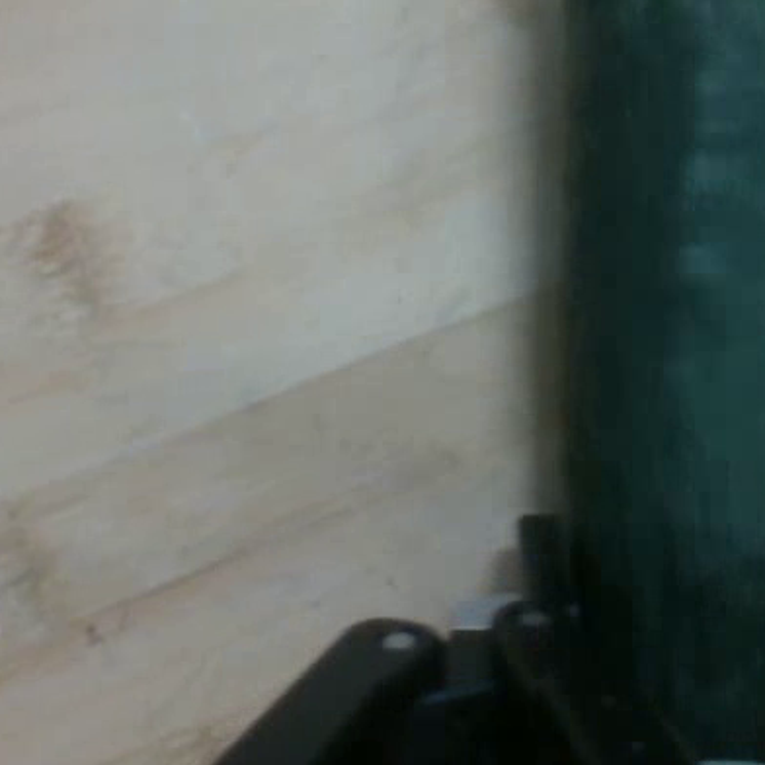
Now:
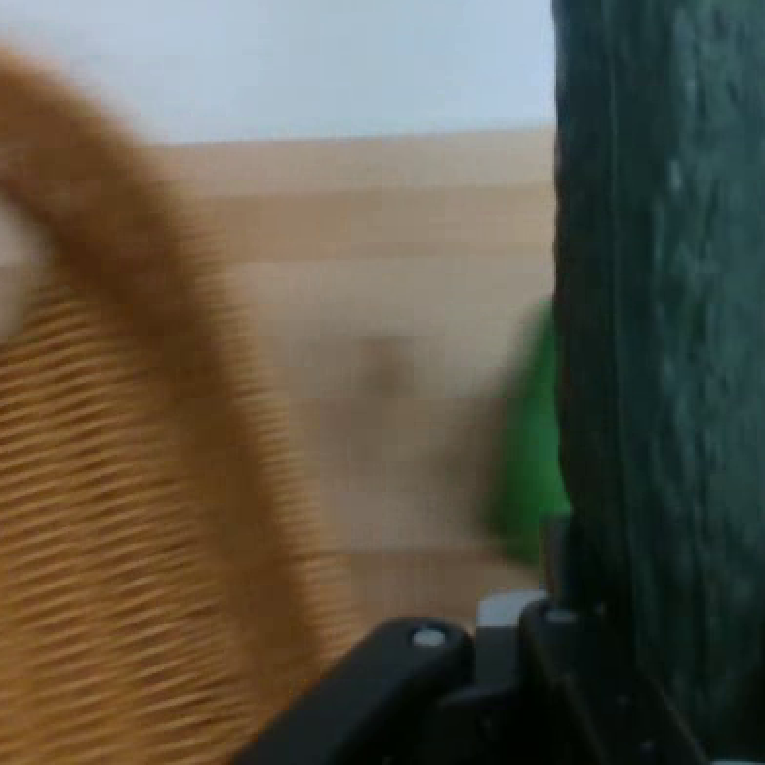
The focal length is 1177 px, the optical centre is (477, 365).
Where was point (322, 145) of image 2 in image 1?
out of view
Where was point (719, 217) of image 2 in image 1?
moved
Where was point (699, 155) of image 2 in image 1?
moved
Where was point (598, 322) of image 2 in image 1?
moved
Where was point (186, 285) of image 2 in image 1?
out of view
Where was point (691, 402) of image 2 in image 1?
moved
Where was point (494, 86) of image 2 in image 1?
out of view
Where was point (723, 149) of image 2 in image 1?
moved
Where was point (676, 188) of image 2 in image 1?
moved
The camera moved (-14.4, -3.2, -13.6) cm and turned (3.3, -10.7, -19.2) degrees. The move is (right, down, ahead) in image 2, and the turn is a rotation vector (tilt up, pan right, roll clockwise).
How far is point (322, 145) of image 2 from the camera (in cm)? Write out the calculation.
Match in image 1: out of view, so can't triangulate
Estimated depth ~ 38.8 cm
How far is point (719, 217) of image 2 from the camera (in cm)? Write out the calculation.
Match in image 1: it moved, so can't triangulate
Estimated depth ~ 14.0 cm
